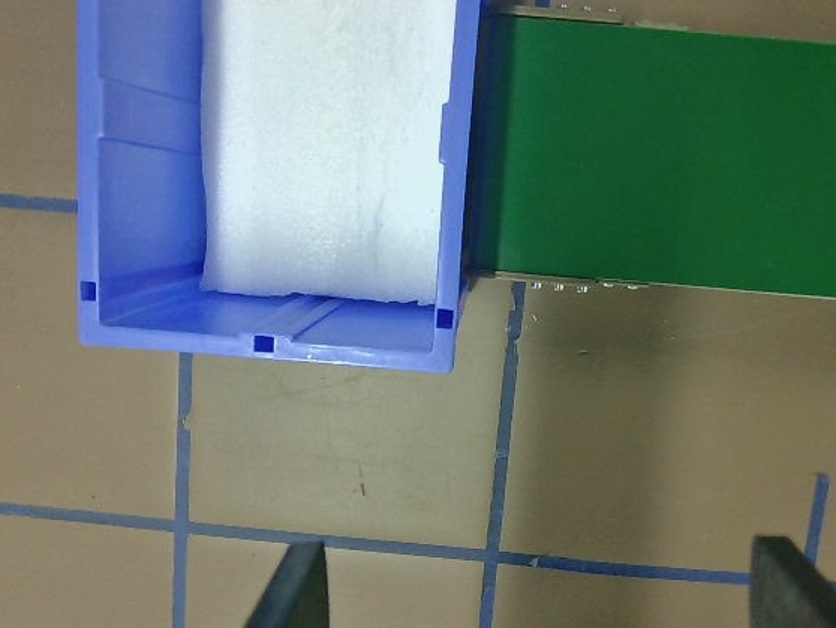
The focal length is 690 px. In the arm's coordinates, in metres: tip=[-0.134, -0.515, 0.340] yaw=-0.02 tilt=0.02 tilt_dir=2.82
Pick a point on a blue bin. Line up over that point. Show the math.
Blue bin: at (143, 300)
Where the gripper would land: (508, 334)
Offset right in the picture ≈ -0.215 m
Offset up in the picture ≈ 0.038 m
Picture right, in the arm's axes = (cos(yaw), sin(yaw)) = (cos(-0.02), sin(-0.02)) = (1.000, -0.020)
Picture up, in the arm's axes = (-sin(yaw), cos(yaw)) = (0.020, 1.000)
Move = offset right × picture right + offset up × picture up = -0.215 × (1.000, -0.020) + 0.038 × (0.020, 1.000) = (-0.214, 0.042) m
New position = tip + move = (-0.134, -0.515) + (-0.214, 0.042) = (-0.348, -0.473) m
Distance to move = √((-0.214)² + 0.042²) = 0.218 m
Lined up before moving (within 0.02 m)? 0.218 ≥ 0.02, so no
